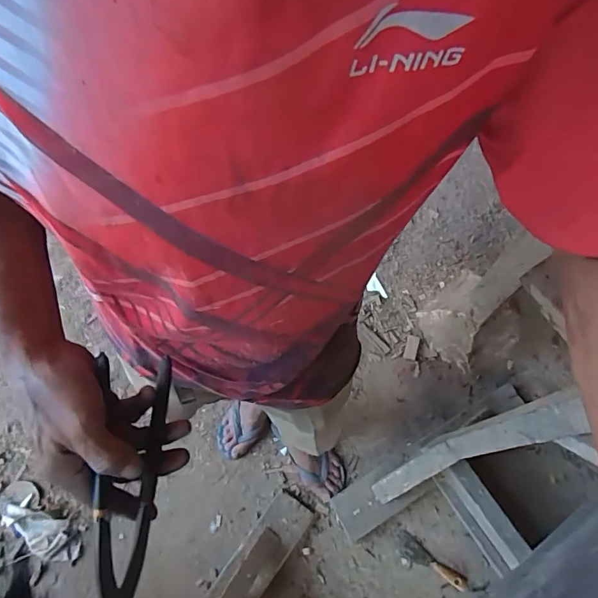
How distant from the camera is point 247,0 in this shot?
0.152 metres

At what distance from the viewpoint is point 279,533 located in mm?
1147

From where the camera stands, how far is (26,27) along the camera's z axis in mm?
166

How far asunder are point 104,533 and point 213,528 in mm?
938

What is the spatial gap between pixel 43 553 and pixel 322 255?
1.256m

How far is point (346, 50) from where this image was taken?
0.587 feet

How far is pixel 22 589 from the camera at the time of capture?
1111mm

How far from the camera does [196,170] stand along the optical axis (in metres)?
0.215

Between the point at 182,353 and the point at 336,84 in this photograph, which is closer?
the point at 336,84

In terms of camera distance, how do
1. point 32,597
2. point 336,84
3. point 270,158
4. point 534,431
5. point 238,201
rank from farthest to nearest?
point 32,597 → point 534,431 → point 238,201 → point 270,158 → point 336,84

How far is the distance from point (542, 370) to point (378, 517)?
2.132 ft

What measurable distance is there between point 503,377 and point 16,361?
1.300 metres

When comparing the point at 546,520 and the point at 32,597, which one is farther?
the point at 546,520

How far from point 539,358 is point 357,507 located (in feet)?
2.279

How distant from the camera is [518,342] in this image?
54.00 inches

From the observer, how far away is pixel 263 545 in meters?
1.099

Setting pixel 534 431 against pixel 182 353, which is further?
pixel 534 431

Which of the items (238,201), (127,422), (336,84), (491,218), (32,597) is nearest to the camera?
(336,84)

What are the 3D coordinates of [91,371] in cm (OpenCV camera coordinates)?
(-16.0, 5.6, 35.1)

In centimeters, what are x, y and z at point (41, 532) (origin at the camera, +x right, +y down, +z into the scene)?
(-64.4, 58.1, 113.7)

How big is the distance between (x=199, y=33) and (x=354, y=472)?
121.3cm

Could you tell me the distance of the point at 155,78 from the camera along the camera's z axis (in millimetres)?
175

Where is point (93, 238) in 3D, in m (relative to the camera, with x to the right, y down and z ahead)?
(-0.123, -0.037, 0.272)
